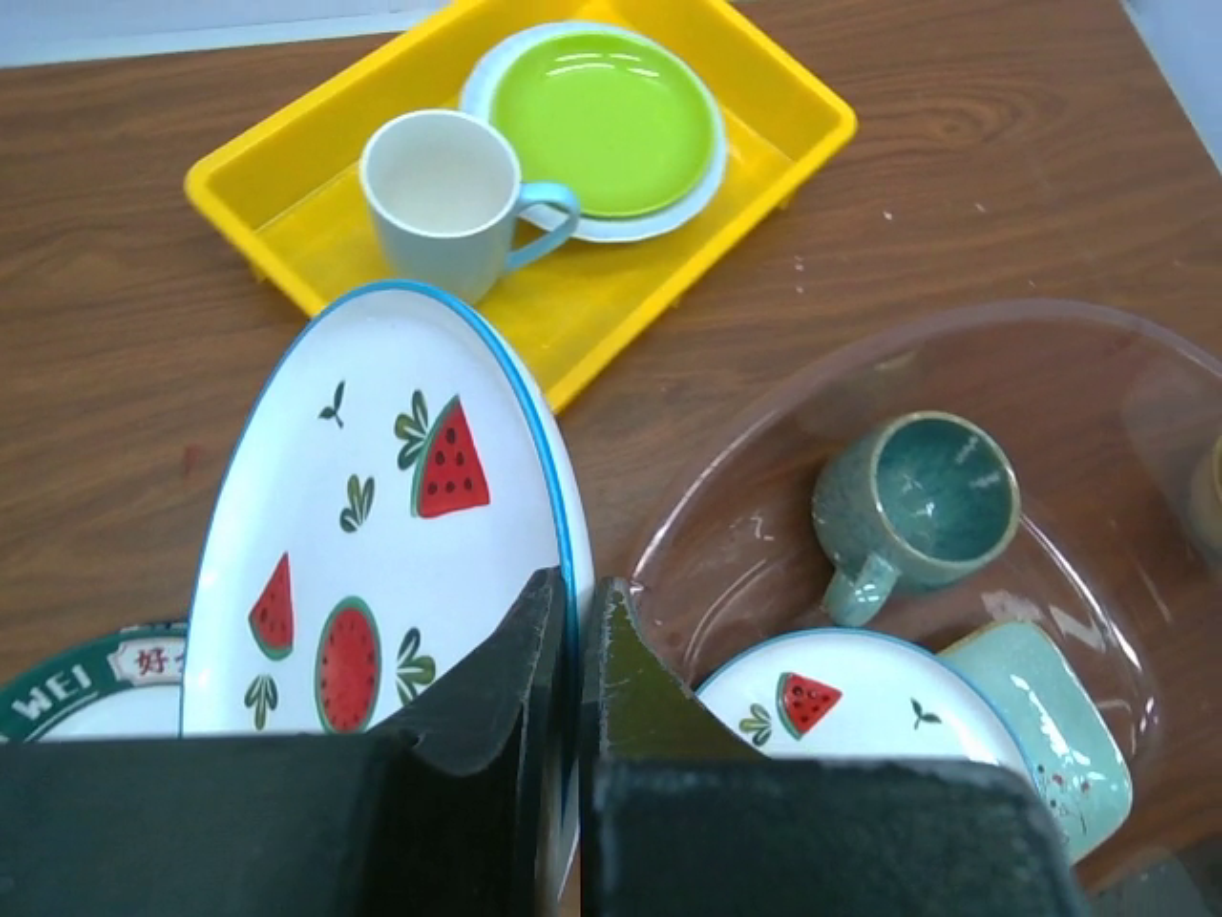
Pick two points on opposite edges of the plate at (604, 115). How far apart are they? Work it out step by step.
Real span ≈ 15.0 cm
Opposite edges: (510, 65), (702, 176)
Apparent span = √((702 − 510)² + (176 − 65)²) = 222 px
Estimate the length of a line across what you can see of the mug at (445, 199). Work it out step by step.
Real span ≈ 11.4 cm
Opposite edges: (371, 139), (525, 264)
Apparent span = √((525 − 371)² + (264 − 139)²) = 198 px
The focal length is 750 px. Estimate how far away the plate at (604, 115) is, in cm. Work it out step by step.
Distance = focal length × real span / apparent span = 750 × 15.0 / 222 = 50.7 cm
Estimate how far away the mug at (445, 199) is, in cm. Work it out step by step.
Distance = focal length × real span / apparent span = 750 × 11.4 / 198 = 43.2 cm
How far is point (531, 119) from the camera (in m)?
0.497
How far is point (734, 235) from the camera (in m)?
0.468
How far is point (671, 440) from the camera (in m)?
0.488
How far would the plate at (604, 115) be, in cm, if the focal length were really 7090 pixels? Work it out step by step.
Distance = focal length × real span / apparent span = 7090 × 15.0 / 222 = 479.1 cm
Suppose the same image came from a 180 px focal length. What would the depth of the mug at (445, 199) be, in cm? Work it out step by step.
Distance = focal length × real span / apparent span = 180 × 11.4 / 198 = 10.4 cm
